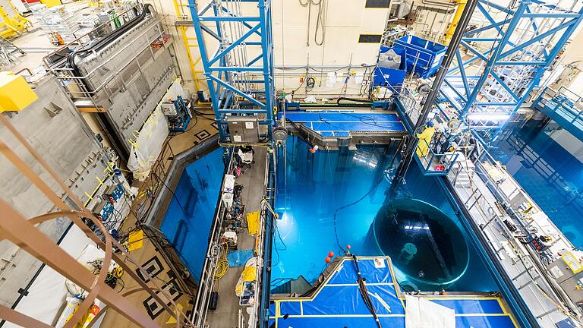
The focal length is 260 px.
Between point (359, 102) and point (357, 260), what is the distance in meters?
7.58

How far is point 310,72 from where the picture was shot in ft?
37.3

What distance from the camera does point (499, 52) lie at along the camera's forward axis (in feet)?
24.2

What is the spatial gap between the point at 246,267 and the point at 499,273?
6035 millimetres

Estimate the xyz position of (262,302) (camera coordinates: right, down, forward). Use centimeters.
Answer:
(-60, 284, 530)

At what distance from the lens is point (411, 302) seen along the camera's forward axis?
5.96 m

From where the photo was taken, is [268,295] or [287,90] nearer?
[268,295]

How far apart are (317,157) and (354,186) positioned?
6.15 feet

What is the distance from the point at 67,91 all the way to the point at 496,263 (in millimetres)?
11618

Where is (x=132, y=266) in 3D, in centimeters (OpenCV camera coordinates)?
(-415, 268, 674)

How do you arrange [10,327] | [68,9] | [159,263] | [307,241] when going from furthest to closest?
[68,9]
[307,241]
[159,263]
[10,327]

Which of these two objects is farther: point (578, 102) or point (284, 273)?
point (578, 102)

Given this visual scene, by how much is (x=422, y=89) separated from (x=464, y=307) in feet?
27.7

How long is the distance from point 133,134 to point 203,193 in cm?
300

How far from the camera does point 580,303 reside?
16.6 ft

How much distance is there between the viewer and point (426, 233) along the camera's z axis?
7.91m

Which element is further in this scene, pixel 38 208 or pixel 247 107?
pixel 247 107

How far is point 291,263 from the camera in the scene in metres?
8.03

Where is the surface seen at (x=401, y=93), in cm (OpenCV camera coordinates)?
(478, -304, 1118)

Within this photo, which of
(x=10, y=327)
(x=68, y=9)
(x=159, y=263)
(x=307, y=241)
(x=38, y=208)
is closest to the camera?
(x=10, y=327)

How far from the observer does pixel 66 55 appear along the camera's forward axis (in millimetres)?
6652

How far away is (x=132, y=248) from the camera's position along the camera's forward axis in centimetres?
711

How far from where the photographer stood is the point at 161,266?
6945 mm
